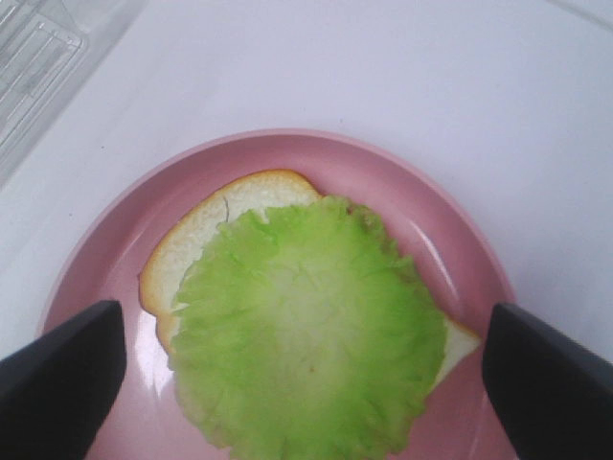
Q1. Gripper pointing at the pink plate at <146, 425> with under 5 cm of offset from its axis? Reply YES or NO.
A1. NO

Q2. How far the fingers are from the bread at <273, 187>? [centimetres]
A2. 11.5 cm

Q3. How much farther forward along the gripper's pointing direction is the pink plate than the fingertips? [centimetres]
A3. 7.0 cm

